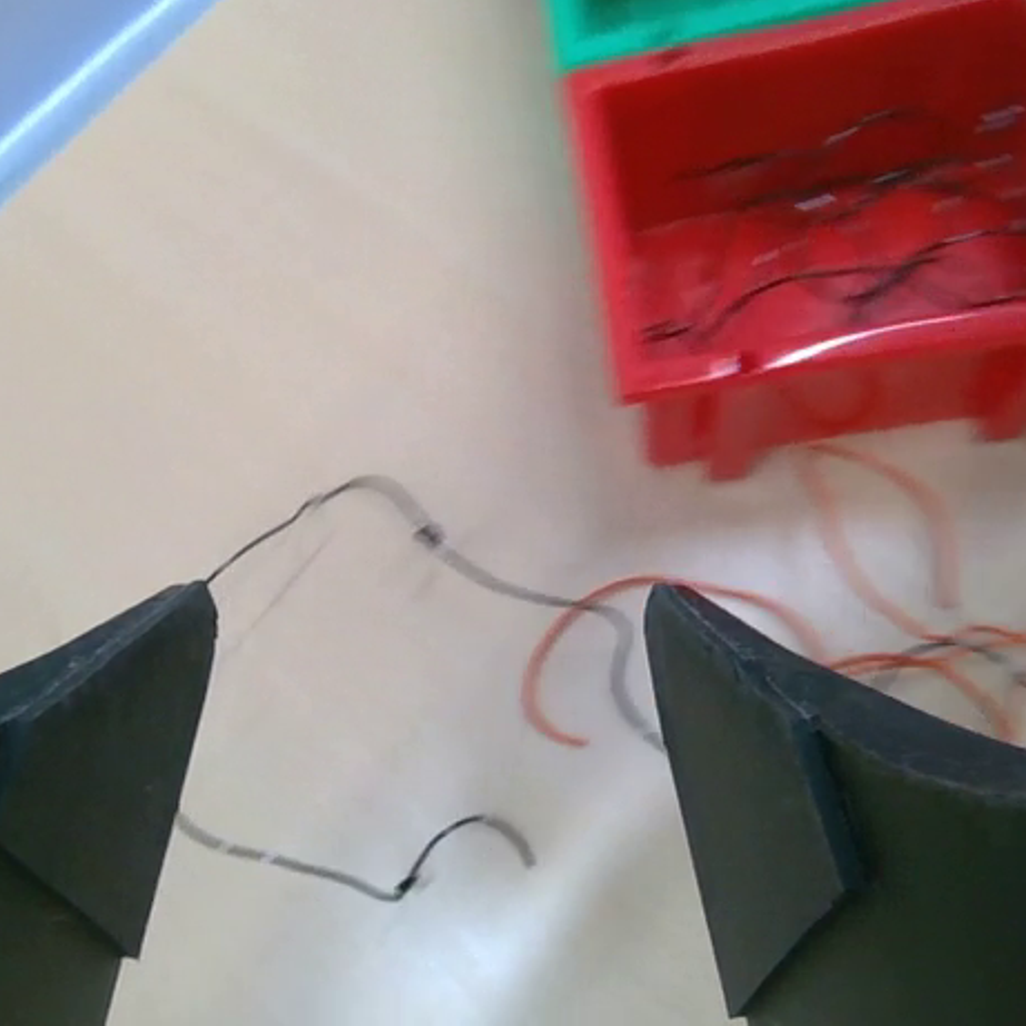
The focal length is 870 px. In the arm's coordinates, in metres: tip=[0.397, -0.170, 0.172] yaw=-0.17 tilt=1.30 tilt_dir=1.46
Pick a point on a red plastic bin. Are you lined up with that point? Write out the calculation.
Red plastic bin: at (869, 219)
Spot straight below the gripper: (553, 731)
Gap right in the image: about 0.128 m
Gap up in the image: about 0.176 m
Image right, in the arm's axes = (cos(yaw), sin(yaw)) = (cos(-0.17), sin(-0.17)) = (0.986, -0.169)
Image up, in the arm's axes = (-sin(yaw), cos(yaw)) = (0.169, 0.986)
Move = gap right * image right + gap up * image up = 0.128 * (0.986, -0.169) + 0.176 * (0.169, 0.986) = (0.156, 0.152) m
New position = tip + move = (0.397, -0.170) + (0.156, 0.152) = (0.553, -0.018) m
Distance to move = sqrt(0.156^2 + 0.152^2) = 0.218 m
Lined up (within 0.02 m)? 0.218 >= 0.02, so no
